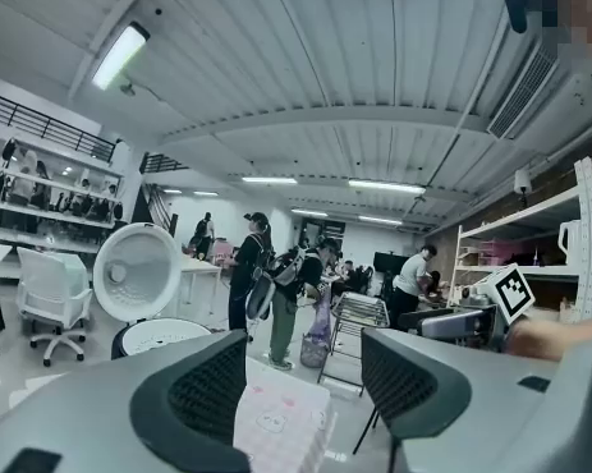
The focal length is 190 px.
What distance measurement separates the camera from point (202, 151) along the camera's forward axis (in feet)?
12.083

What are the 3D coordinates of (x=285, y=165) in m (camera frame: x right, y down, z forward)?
(-0.216, -1.466, 3.856)

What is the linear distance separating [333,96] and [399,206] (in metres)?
3.221

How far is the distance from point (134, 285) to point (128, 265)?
6.2 cm

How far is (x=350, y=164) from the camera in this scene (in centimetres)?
324.1

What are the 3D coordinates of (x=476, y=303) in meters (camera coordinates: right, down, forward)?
(0.270, 0.102, 0.217)

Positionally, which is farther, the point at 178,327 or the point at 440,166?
the point at 440,166

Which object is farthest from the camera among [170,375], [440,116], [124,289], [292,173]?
[292,173]

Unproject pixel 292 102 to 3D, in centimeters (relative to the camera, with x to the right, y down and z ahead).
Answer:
(-5.5, -157.9, 202.1)

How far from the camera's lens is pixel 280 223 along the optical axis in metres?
4.484

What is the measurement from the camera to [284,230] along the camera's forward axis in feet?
14.739

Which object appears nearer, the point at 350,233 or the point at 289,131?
the point at 289,131

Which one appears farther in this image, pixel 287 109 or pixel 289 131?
pixel 289 131

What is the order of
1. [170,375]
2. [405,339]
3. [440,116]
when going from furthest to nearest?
[440,116] → [405,339] → [170,375]

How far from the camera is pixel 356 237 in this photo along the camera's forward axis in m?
4.554

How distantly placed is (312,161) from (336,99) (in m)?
1.665

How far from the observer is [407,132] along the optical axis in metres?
1.994

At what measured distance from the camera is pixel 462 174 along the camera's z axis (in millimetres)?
2461

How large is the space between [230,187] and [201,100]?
7.940 ft

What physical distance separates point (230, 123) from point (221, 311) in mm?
2946

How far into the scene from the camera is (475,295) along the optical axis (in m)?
0.228

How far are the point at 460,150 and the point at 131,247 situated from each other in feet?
10.555

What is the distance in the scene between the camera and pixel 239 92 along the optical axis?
1.950 meters
